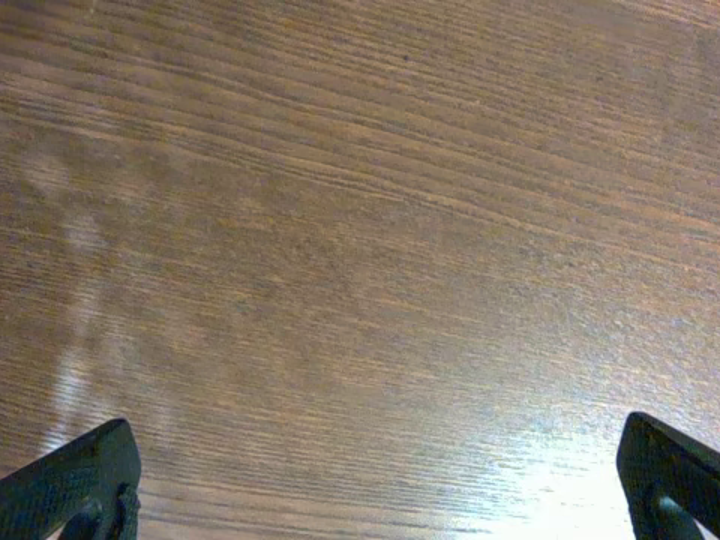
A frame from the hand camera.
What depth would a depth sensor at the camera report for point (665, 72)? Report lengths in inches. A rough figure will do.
Around 8 inches

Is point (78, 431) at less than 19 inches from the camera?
Yes

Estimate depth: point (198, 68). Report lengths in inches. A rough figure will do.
Around 8 inches

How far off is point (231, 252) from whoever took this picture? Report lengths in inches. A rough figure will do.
Around 8 inches

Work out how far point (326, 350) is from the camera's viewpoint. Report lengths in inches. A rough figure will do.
Around 9 inches

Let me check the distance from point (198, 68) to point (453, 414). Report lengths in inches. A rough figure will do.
Around 7 inches

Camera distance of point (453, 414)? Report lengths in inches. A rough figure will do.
Around 9 inches

